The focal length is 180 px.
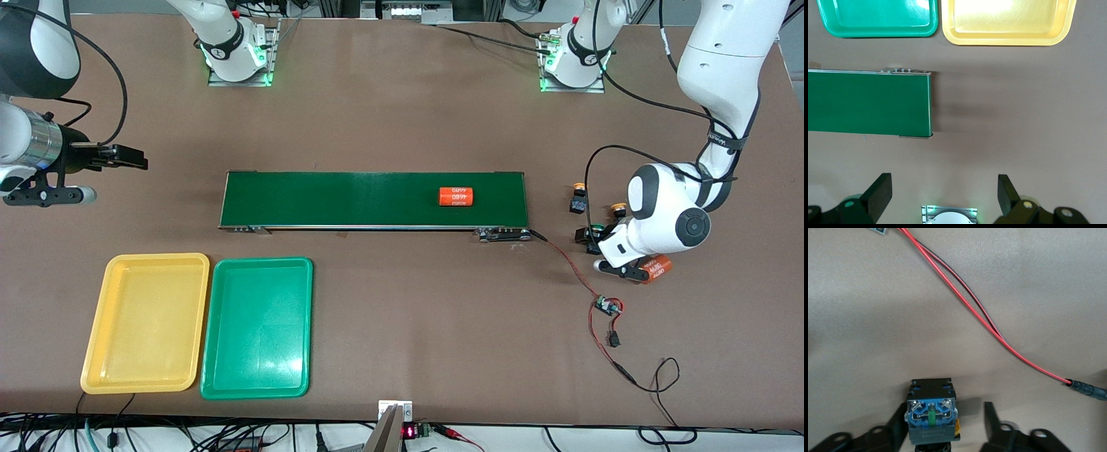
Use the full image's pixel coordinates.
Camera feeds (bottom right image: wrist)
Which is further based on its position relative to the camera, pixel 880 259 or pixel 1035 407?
pixel 1035 407

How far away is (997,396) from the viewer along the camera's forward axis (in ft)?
0.54

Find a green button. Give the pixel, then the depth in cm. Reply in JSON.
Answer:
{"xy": [930, 415], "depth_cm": 12.7}

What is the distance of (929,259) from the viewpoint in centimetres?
12.1

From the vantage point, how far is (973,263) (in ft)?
0.42

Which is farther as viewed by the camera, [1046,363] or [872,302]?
[1046,363]

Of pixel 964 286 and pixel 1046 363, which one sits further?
pixel 1046 363

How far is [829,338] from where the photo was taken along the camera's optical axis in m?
0.13

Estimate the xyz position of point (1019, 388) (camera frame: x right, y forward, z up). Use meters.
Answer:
(0.055, 0.164, -0.042)

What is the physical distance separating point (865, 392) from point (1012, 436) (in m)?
0.12

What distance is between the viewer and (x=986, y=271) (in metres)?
0.13

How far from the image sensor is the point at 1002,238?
0.412ft

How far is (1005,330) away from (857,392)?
0.422 ft

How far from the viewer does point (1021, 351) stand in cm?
15.4

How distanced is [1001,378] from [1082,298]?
0.308 ft

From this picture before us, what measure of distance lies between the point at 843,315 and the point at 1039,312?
14.8cm

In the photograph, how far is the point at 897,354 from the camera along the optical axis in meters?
0.14

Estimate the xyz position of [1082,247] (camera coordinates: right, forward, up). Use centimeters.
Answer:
(9.2, 13.5, 7.1)
